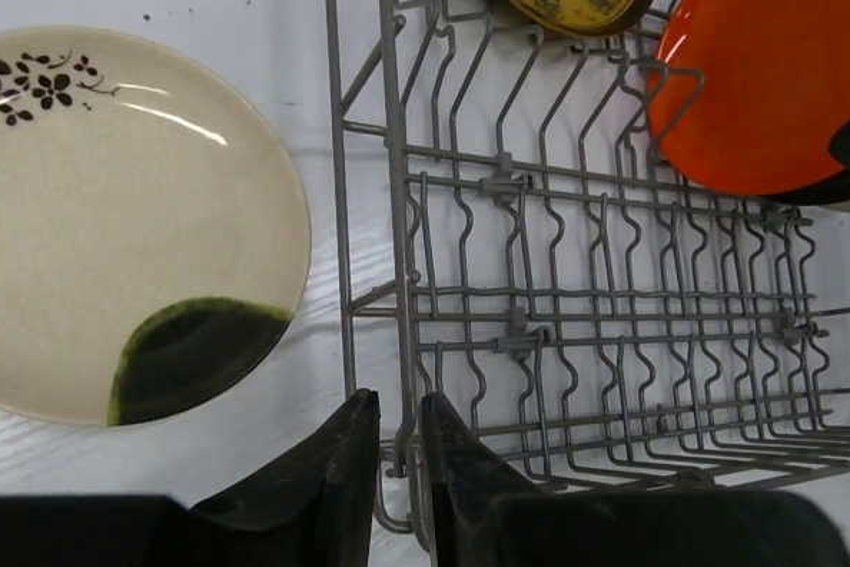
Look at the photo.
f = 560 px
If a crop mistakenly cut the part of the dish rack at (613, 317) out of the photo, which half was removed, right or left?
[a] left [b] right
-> b
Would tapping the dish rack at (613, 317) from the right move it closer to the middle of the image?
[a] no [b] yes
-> b
